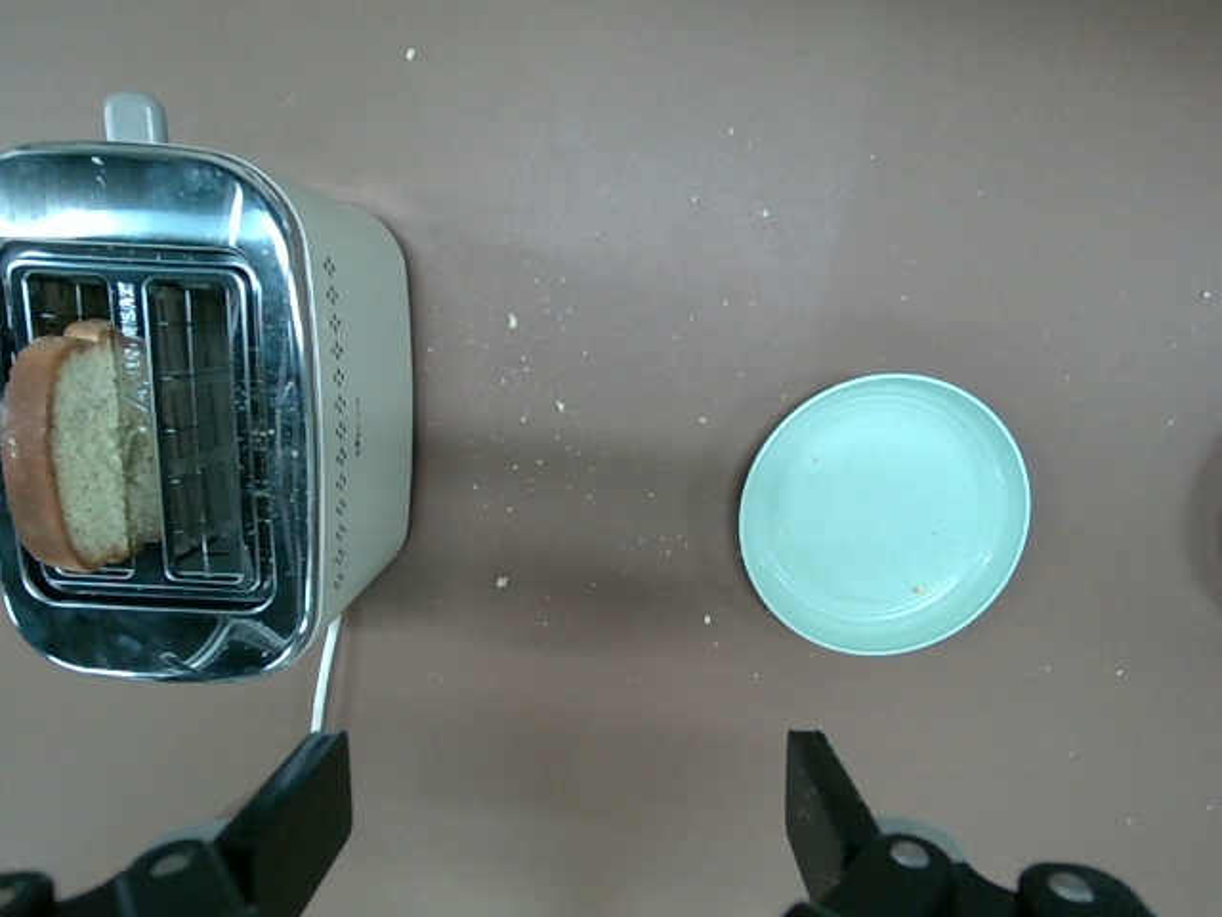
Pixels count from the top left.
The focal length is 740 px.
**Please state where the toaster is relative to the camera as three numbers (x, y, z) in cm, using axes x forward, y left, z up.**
(31.8, 15.6, 7.8)

